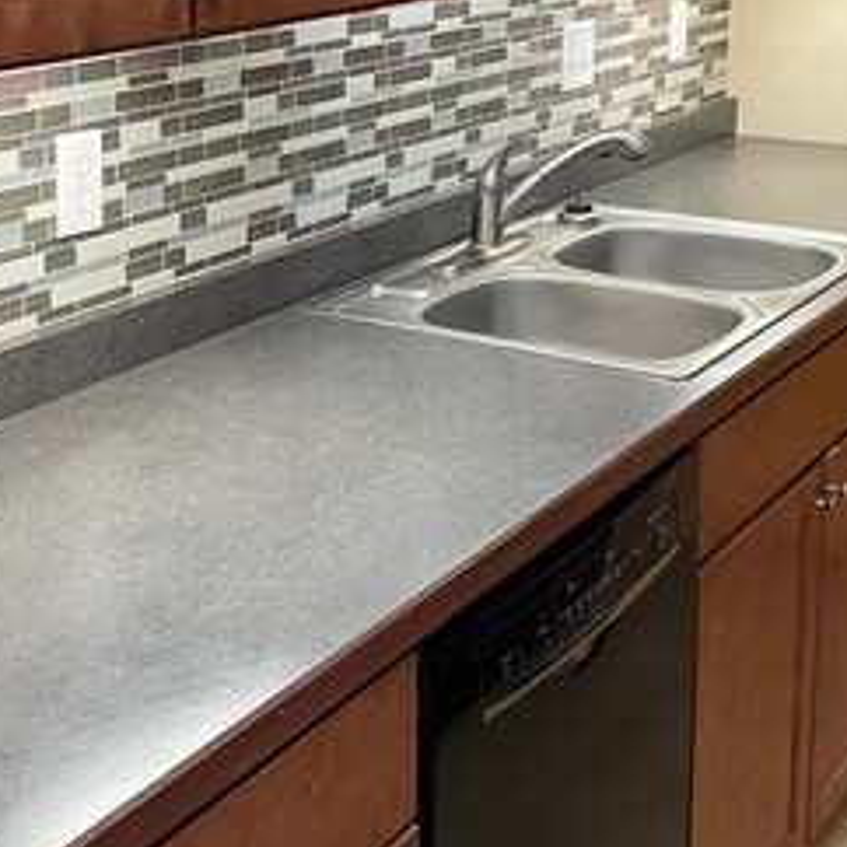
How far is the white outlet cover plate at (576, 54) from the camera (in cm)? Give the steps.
Edge pixels: (580, 19), (578, 89)
True size ≈ 12.2 cm
Size in pixels = √((580 - 578)² + (89 - 19)²) = 70 px
Focal length ≈ 1690 px
Depth = focal length × true size / size in pixels = 1690 × 12.2 / 70 = 294.5 cm
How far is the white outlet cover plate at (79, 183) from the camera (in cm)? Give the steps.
Edge pixels: (78, 130), (79, 236)
True size ≈ 11.9 cm
Size in pixels = √((79 - 78)² + (236 - 130)²) = 106 px
Depth = focal length × true size / size in pixels = 1690 × 11.9 / 106 = 189.7 cm
